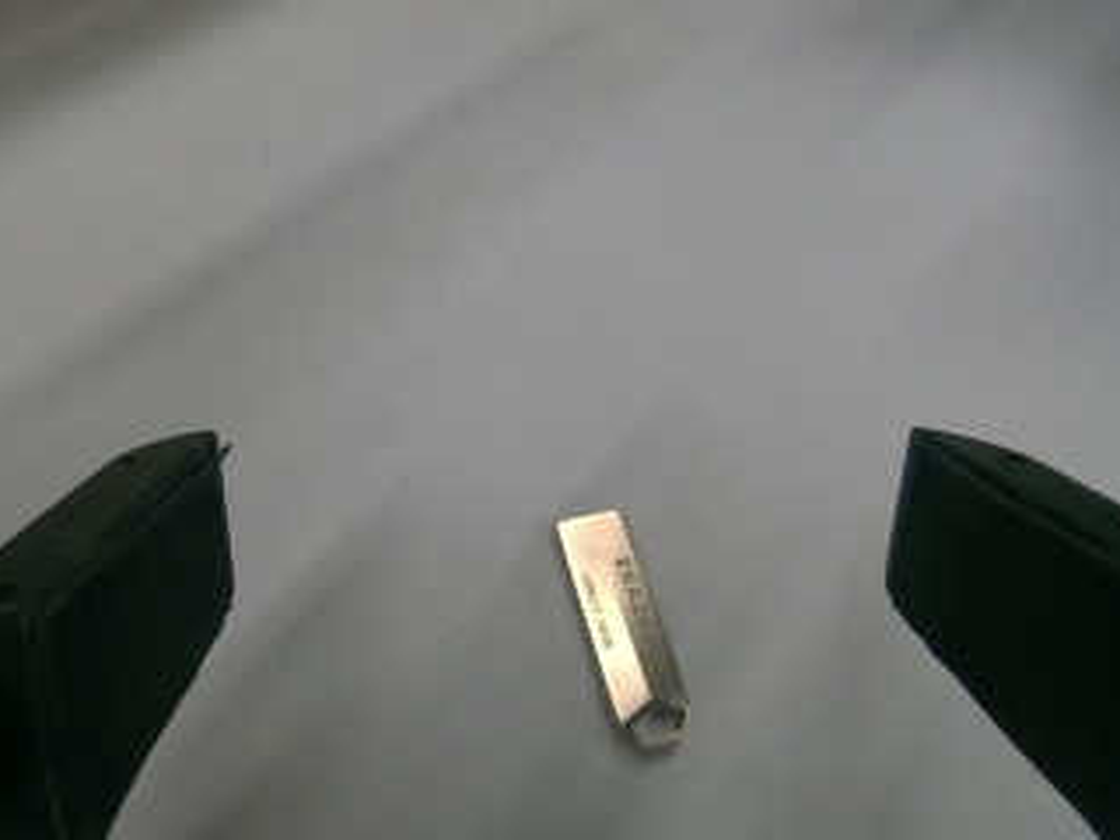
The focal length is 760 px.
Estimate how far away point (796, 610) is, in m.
0.131
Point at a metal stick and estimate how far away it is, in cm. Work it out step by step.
Position in the image: (628, 628)
Edges: (589, 515), (662, 745)
Apparent span = √((662 − 589)² + (745 − 515)²) = 241 px
Actual span ≈ 3.8 cm
Distance from the camera = focal length × actual span / apparent span = 760 × 3.8 / 241 = 12.0 cm
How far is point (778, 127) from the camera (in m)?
0.197
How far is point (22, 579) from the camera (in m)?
0.062
